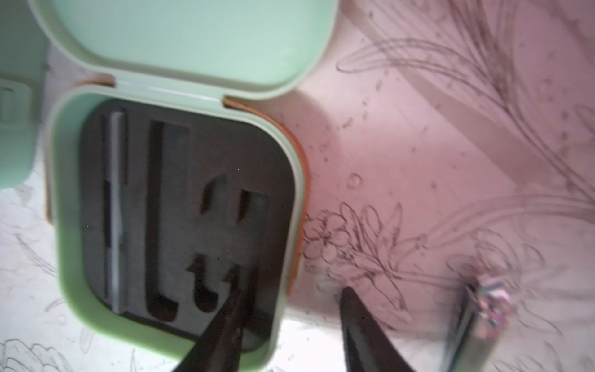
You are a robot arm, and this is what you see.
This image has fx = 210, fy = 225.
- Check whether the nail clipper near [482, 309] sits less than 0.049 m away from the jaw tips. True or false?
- False.
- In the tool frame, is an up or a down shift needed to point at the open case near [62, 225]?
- Go up.
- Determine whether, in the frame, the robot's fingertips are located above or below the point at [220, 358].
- In the frame, the robot's fingertips are above the point at [220, 358].
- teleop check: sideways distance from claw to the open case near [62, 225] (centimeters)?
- About 10.4 cm left.
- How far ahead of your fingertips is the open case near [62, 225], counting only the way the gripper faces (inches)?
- Something like 0.5 in.
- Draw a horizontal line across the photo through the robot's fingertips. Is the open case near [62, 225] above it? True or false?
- True.
